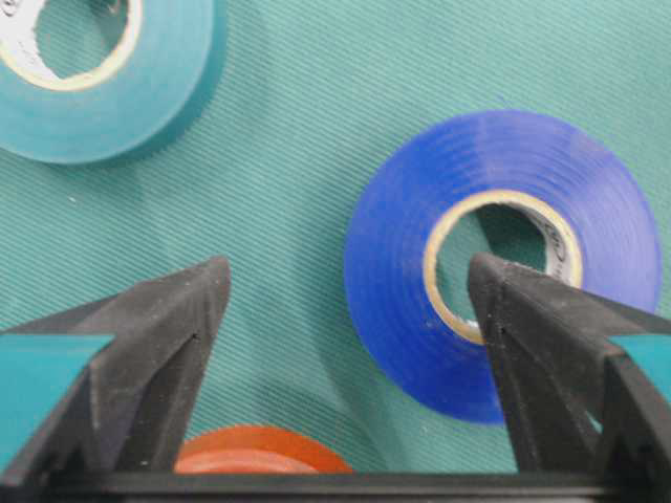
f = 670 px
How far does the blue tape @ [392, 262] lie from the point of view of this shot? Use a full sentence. The distance from the camera to the blue tape @ [392, 262] is 15.7 cm.
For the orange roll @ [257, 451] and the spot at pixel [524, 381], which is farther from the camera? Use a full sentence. Seen from the camera, of the orange roll @ [257, 451] and the spot at pixel [524, 381] the further one is the orange roll @ [257, 451].
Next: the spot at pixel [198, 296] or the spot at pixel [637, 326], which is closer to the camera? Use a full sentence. Comparing how far the spot at pixel [198, 296] and the spot at pixel [637, 326] are from the camera, the nearer is the spot at pixel [637, 326].
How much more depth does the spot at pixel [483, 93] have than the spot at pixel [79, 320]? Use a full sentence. The difference in camera distance, the spot at pixel [483, 93] minus the spot at pixel [79, 320], is 5.8 cm.
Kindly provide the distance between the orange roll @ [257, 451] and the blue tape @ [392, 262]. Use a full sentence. Measured point to point, the orange roll @ [257, 451] and the blue tape @ [392, 262] are 5.6 cm apart.
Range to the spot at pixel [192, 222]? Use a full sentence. Along the camera's viewing axis, the spot at pixel [192, 222] is 17.6 cm out.
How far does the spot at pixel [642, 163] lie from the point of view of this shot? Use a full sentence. In camera coordinates, the spot at pixel [642, 163] has a depth of 17.2 cm.
